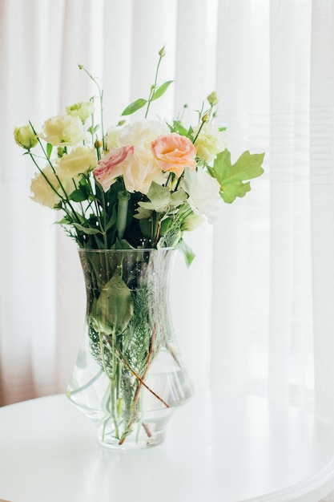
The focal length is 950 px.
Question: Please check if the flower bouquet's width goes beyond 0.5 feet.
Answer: yes

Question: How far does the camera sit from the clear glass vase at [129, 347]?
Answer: about 4.1 feet

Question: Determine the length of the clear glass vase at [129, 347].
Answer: about 0.9 feet

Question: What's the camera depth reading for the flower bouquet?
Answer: about 4.1 feet

